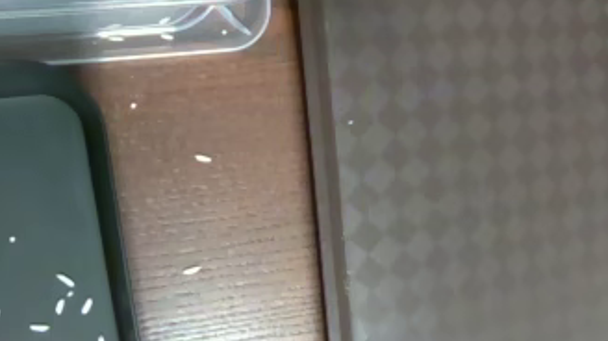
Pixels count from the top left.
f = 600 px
depth of pixel column 560, row 176
Options: 2.5 inches | 11.9 inches | 4.2 inches | 7.1 inches
11.9 inches
From the camera's point of view, is pixel column 568, row 132 or pixel column 136, row 243 farther away?
Options: pixel column 136, row 243 | pixel column 568, row 132
pixel column 568, row 132
I'd like the distance from the camera to pixel column 445, row 236.
Options: 11.3 inches | 23.5 inches | 16.3 inches
11.3 inches
So how far away from us is pixel column 345, row 34 in this picture?
Options: 10.5 inches | 15.6 inches
10.5 inches
